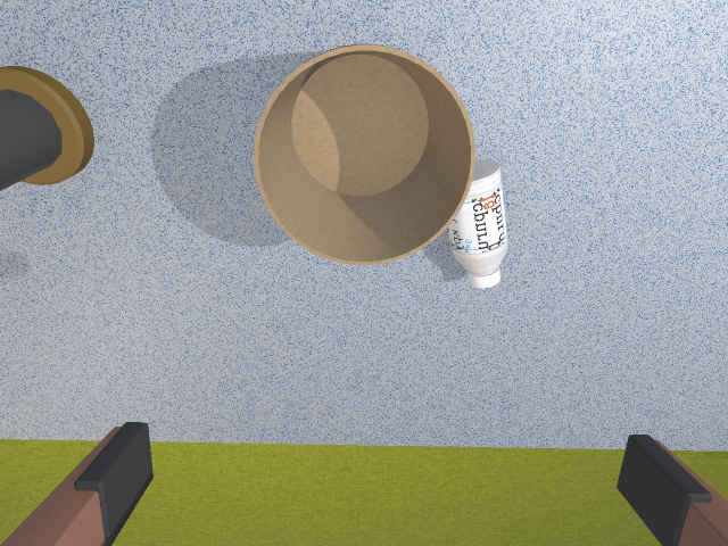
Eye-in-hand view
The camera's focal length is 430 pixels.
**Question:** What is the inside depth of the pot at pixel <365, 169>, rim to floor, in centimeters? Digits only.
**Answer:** 11

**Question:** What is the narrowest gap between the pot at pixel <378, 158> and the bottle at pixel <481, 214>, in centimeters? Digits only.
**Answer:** 1

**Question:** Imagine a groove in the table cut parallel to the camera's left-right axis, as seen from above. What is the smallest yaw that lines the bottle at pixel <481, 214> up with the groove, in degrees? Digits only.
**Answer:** 75

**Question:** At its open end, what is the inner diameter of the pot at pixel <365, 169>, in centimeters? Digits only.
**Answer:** 13

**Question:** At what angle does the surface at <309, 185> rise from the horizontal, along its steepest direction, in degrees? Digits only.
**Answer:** 83

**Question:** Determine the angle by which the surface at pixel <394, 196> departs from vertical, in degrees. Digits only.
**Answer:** 7

